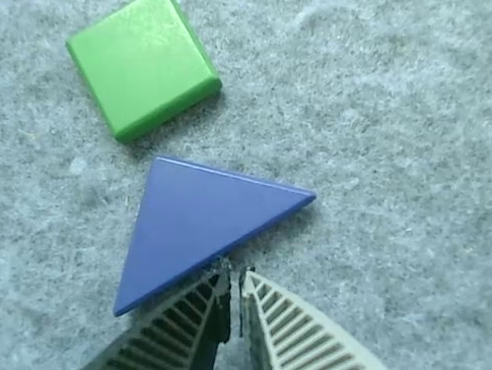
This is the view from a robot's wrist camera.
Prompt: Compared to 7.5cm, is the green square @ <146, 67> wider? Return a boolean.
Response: False

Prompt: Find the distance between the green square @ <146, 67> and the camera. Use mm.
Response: I'd estimate 134mm.

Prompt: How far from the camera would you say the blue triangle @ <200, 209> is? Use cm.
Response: Roughly 13cm.

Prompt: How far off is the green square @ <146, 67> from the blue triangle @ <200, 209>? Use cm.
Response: 4cm or so.

